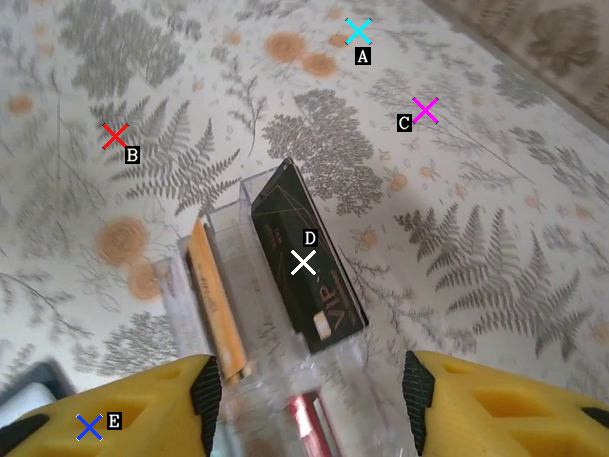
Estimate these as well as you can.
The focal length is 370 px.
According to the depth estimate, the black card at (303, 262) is 17.7 centimeters from the camera.
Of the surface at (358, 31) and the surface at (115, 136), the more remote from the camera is the surface at (358, 31).
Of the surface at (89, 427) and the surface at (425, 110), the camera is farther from the surface at (425, 110).
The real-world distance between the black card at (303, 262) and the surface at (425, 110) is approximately 23.2 centimeters.
